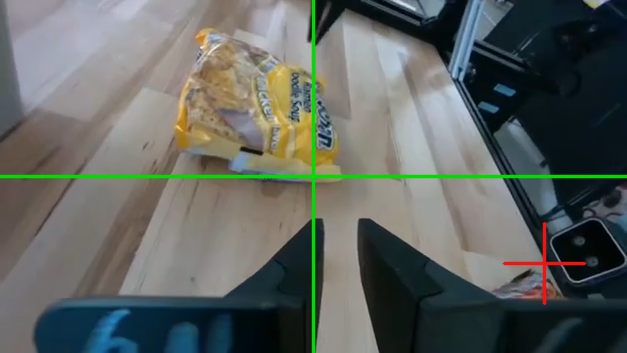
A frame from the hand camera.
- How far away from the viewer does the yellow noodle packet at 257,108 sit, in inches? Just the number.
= 8.0
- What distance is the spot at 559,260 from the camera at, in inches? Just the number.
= 10.5
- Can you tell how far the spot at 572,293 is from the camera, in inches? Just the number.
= 10.0
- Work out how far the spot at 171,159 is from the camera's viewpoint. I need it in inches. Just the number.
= 8.1
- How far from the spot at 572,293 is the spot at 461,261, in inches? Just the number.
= 4.0
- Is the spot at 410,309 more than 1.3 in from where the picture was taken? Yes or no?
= yes
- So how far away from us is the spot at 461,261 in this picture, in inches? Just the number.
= 9.5
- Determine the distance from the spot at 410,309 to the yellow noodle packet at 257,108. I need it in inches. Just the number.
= 6.6
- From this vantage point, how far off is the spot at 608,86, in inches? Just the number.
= 82.7
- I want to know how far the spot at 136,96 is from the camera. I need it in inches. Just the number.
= 9.0
